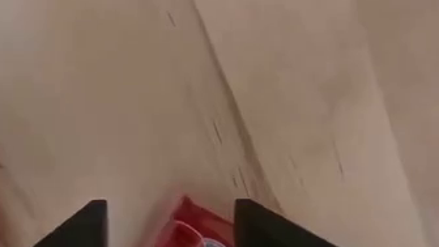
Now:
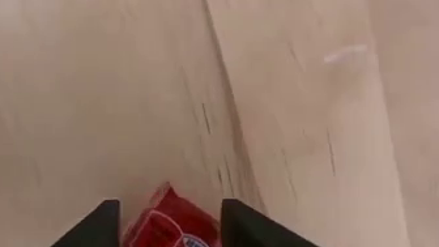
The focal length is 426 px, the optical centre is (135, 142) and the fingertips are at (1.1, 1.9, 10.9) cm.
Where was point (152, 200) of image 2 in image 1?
[174, 211]
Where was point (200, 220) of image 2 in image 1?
[217, 225]
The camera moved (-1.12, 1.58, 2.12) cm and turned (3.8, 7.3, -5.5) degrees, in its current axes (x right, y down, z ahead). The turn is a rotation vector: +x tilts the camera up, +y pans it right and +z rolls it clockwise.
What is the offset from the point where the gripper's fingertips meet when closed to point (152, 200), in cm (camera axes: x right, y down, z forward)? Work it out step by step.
In image 1: (174, 211)
Lens distortion: small
Corrected for the turn = (174, 211) rotated by (-3.8, -7.3, 5.5) degrees = (112, 241)
Parallax in y = 241 - 200 = 41 px
Pixels from centre = 241 - 142 = 99 px
Depth = (focal length · move down - pixels from centre · move ahead) / parallax = (426 · 1.58 - 99 · 2.12) / 41 = (673.08 - 209.88) / 41 = 463.2 / 41 = 11.3 cm
Right of the camera = (x - centre x) · depth / focal length = (152 - 135) · 11.3 / 426 = 0.5 cm
Down from the camera = (y - centre y) · depth / focal length = (200 - 142) · 11.3 / 426 = 1.5 cm
From the fingertips = (right, down, depth) - fingertips = (0.5, 1.5, 11.3) - (1.1, 1.9, 10.9) = (-0.6, -0.4, 0.4) cm
Would the fingertips close on that exact spot? yes
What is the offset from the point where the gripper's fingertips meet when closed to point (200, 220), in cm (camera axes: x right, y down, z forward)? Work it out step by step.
In image 1: (217, 225)
Lens distortion: small
Corrected for the turn = (217, 225) rotated by (-3.8, -7.3, 5.5) degrees = (153, 258)
Parallax in x = 153 - 200 = -47 px
Pixels from centre = 153 - 135 = 18 px
Depth = (focal length · move right - pixels from centre · move ahead) / parallax = (426 · (-1.12) - 18 · 2.12) / (-47) = (-477.12 - 38.16) / (-47) = -515.28 / (-47) = 11.0 cm
Right of the camera = (x - centre x) · depth / focal length = (200 - 135) · 11.0 / 426 = 1.7 cm
Down from the camera = (y - centre y) · depth / focal length = (220 - 142) · 11.0 / 426 = 2.0 cm
From the fingertips = (right, down, depth) - fingertips = (1.7, 2.0, 11.0) - (1.1, 1.9, 10.9) = (0.6, 0.1, 0.1) cm
Would the fingertips close on that exact spot? yes
